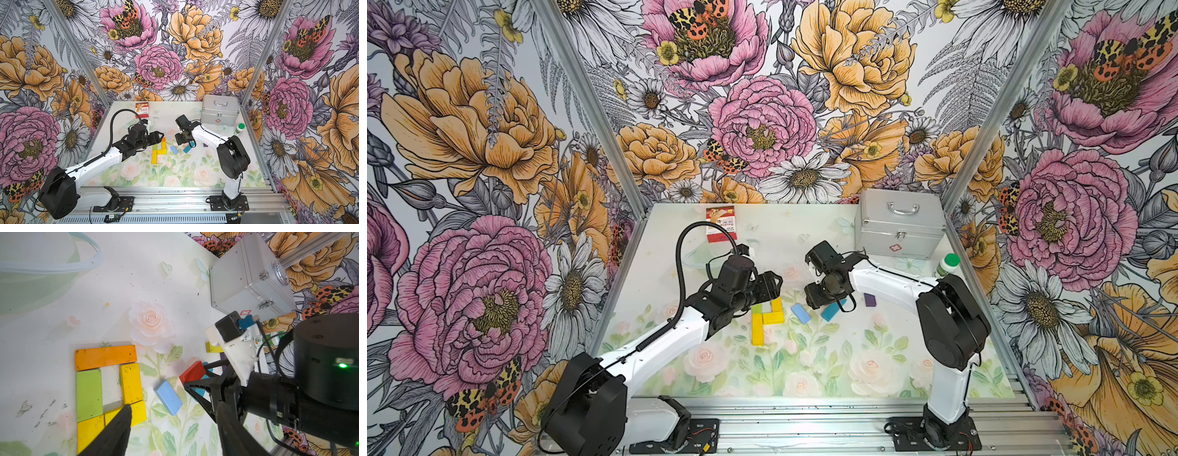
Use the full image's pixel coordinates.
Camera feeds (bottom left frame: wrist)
Compared with the jaws, the orange block near (105, 357) is off to the left.
The green block near (89, 395) is located 14.6 cm from the end effector's fingertips.
To bring the tool in line with the yellow block near (131, 383), nudge it left.
